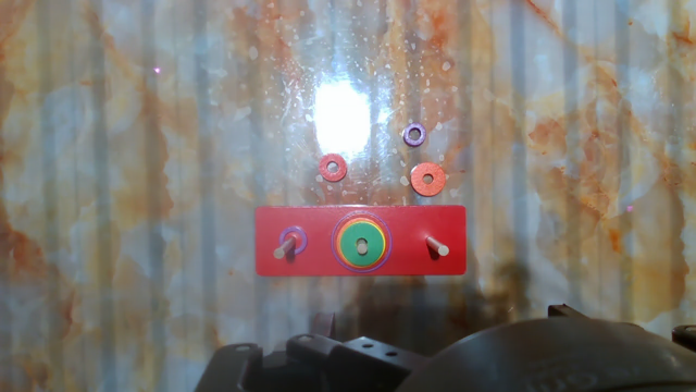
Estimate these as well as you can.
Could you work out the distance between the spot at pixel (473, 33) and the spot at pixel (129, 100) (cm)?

30.3 centimetres

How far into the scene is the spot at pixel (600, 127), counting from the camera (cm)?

42.6 centimetres

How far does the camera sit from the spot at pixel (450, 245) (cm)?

41.8 centimetres

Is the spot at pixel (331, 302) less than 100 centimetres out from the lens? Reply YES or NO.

YES

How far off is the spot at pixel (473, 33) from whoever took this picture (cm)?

42.4 centimetres

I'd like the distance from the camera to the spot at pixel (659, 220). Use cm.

42.8 centimetres

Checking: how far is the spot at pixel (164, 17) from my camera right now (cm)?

42.6 centimetres

